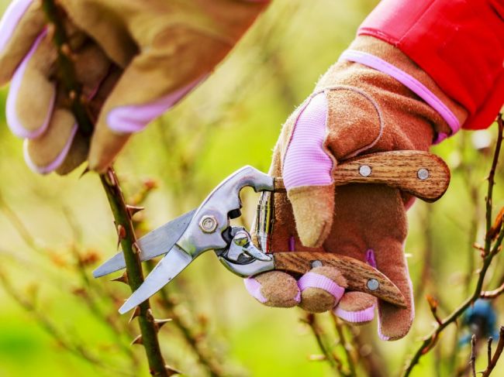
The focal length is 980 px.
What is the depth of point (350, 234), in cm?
53.9
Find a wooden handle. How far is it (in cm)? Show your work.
Location: (394, 173)
Edges: (276, 178), (448, 173)
Apparent size = sqrt((448 - 276)**2 + (178 - 173)**2) = 172 px
Physical size ~ 9.1 cm
Distance = focal length * physical size / apparent size = 980 * 9.1 / 172 = 51.8 cm
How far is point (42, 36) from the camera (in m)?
0.465
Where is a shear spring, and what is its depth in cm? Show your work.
Location: (264, 221)
Edges: (263, 251), (266, 191)
Apparent size = sqrt((266 - 263)**2 + (251 - 191)**2) = 60 px
Physical size ~ 3.2 cm
Distance = focal length * physical size / apparent size = 980 * 3.2 / 60 = 52.3 cm
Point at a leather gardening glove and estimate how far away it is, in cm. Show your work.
Location: (350, 208)
Edges: (322, 310), (380, 41)
Apparent size = sqrt((380 - 322)**2 + (310 - 41)**2) = 275 px
Physical size ~ 14.6 cm
Distance = focal length * physical size / apparent size = 980 * 14.6 / 275 = 52.0 cm
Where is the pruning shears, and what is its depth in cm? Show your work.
Location: (264, 259)
Edges: (96, 272), (447, 185)
Apparent size = sqrt((447 - 96)**2 + (272 - 185)**2) = 362 px
Physical size ~ 19.2 cm
Distance = focal length * physical size / apparent size = 980 * 19.2 / 362 = 52.0 cm
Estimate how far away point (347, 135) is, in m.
0.501
